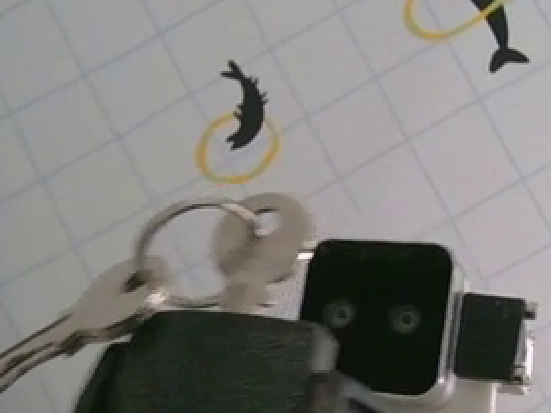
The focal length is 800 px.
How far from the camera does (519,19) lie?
2.526 ft

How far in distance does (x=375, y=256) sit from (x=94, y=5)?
67.9 centimetres

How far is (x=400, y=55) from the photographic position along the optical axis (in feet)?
2.554

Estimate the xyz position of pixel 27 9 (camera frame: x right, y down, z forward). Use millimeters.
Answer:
(-237, -187, 836)

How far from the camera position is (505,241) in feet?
2.400

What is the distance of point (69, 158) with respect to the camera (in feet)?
2.632

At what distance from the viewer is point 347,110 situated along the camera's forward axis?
0.775m

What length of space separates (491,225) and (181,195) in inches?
11.62

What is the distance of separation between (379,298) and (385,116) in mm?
577

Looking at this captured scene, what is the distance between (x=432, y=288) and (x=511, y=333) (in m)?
0.024

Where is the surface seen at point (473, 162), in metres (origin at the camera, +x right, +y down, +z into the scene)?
(0.188, -0.041, 0.750)

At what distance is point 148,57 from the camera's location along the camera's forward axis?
0.811m

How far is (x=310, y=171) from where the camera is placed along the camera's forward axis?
2.521ft

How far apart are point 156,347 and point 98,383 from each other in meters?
0.011

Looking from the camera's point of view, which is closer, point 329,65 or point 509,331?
point 509,331

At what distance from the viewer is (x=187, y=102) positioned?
2.615ft

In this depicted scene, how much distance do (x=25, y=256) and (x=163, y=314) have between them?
27.74 inches

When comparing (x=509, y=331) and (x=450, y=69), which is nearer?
(x=509, y=331)

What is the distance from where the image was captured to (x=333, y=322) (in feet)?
0.690

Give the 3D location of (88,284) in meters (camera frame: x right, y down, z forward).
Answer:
(-0.176, 0.076, 0.780)
